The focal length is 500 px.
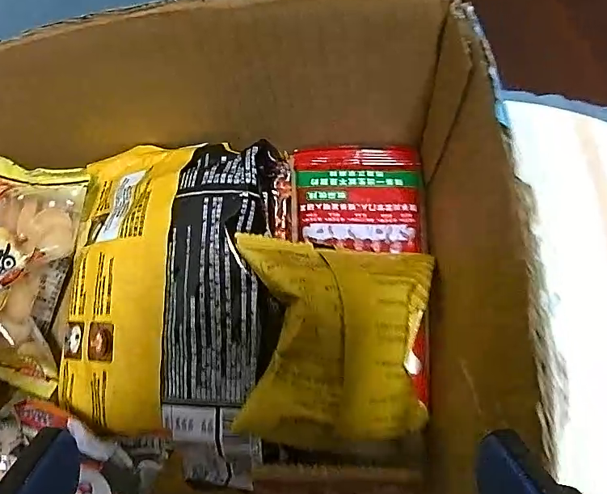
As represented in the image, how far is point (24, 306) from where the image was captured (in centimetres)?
21.2

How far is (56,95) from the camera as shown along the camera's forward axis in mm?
206

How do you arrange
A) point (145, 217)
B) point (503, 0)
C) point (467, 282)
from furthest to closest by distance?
point (503, 0), point (145, 217), point (467, 282)

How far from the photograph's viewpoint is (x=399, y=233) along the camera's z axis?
0.23 m

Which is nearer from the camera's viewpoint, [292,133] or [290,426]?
[290,426]

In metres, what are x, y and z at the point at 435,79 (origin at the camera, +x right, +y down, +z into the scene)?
(0.055, -0.070, 0.194)

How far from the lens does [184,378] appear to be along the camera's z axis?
19.1 cm

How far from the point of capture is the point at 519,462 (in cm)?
8.7

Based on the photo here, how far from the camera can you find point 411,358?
197mm

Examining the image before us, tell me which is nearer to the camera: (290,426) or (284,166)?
(290,426)

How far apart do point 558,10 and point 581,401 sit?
1626 millimetres

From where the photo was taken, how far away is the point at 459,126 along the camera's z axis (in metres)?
0.18

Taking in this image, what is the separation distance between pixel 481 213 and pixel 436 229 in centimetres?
5.8

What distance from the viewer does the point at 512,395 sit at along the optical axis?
0.419 ft

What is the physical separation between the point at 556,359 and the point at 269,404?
10.2 cm

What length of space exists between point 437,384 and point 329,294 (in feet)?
0.21

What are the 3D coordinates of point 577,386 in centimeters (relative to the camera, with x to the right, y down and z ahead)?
(12.9, 6.2, 20.1)

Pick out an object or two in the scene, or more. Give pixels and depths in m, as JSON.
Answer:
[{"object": "yellow bag", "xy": [125, 293], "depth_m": 0.203}, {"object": "striped blanket", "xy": [603, 309], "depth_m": 0.212}, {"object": "black packet", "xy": [210, 293], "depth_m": 0.196}, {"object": "open cardboard box", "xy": [149, 66], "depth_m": 0.192}]
